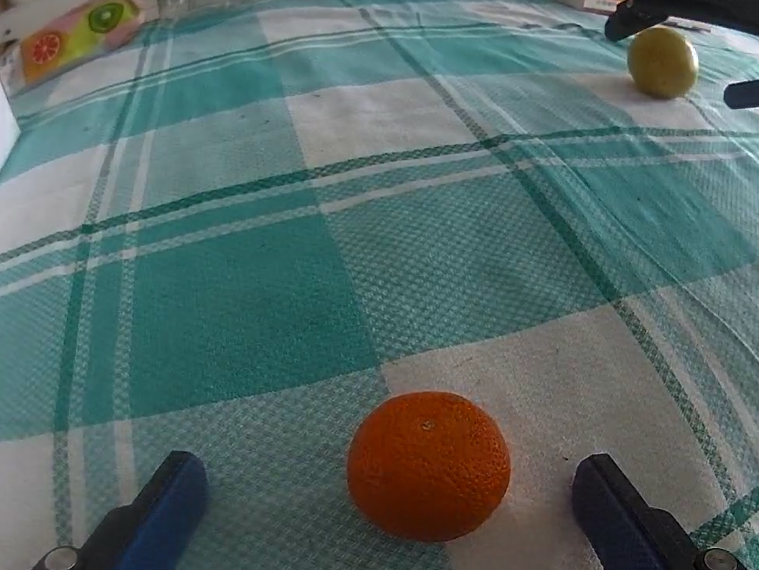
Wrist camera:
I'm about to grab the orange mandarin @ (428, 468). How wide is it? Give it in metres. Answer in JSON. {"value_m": 0.034}
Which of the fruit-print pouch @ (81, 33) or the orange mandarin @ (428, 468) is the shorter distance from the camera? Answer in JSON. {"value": "orange mandarin"}
